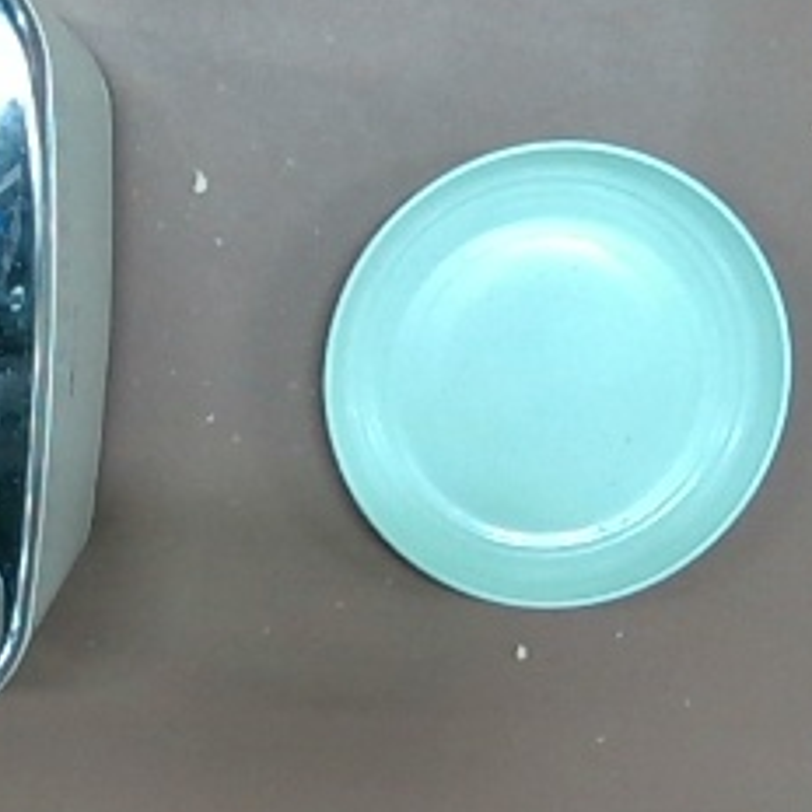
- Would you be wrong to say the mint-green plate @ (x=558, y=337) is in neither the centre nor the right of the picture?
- yes
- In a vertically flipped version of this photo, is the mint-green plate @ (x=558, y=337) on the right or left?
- right
